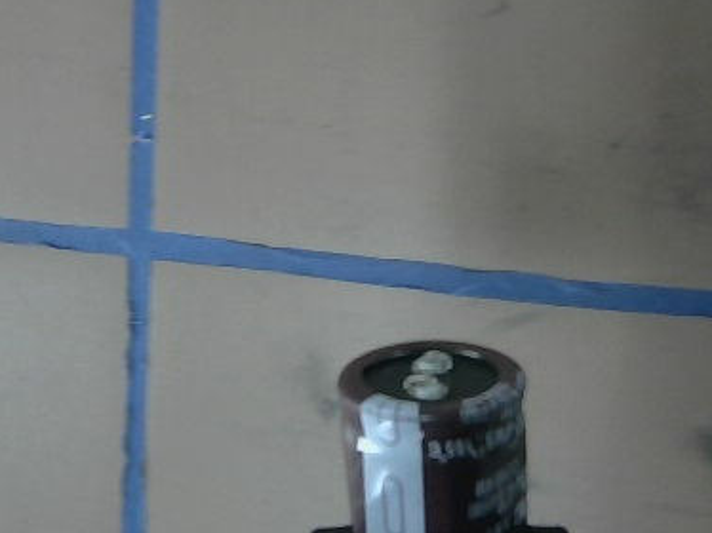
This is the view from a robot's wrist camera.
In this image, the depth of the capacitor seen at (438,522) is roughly 133 mm.
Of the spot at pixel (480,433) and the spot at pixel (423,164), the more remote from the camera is the spot at pixel (423,164).
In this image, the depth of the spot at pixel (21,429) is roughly 366 mm.
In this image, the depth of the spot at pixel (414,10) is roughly 303 mm.
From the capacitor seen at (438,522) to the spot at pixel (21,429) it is 279 mm.
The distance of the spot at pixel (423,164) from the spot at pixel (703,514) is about 161 mm.
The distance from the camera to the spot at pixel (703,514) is 315 mm.
